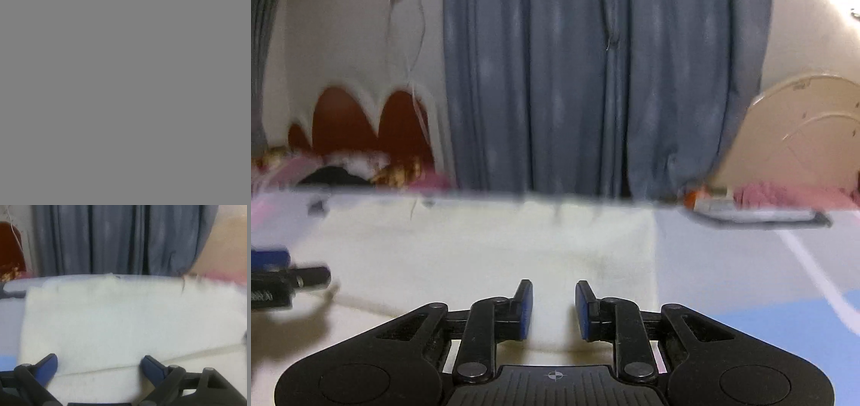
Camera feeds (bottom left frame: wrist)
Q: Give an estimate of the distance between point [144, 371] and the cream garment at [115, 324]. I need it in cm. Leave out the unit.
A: 7
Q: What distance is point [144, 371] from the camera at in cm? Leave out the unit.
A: 13
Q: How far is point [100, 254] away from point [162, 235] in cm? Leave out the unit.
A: 45
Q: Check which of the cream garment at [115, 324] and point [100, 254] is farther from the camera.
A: point [100, 254]
